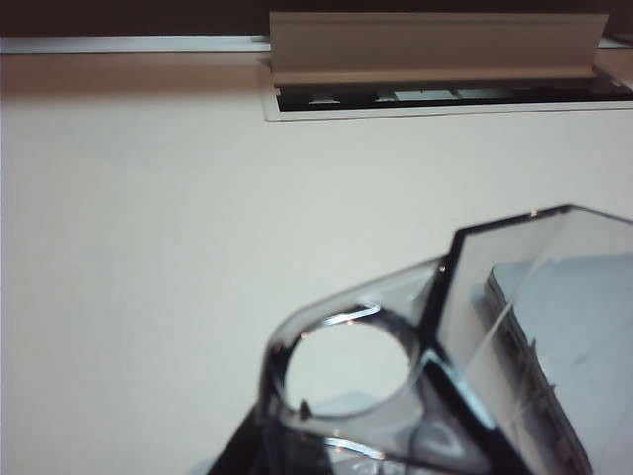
Estimate the distance from the camera to the surface at <311, 84>. Use mm. No need to be exact. Return JSON. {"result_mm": 448}
How far is the surface at <585, 345> from me, looking through this camera, in mm? No need to be exact. Return JSON. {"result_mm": 215}
From this vantage point, how far off is the surface at <570, 109>, in mm? No need to be exact. Return JSON. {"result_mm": 434}
Report the depth value at the surface at <101, 40>. Use mm. No need to be exact. Return JSON. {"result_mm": 462}
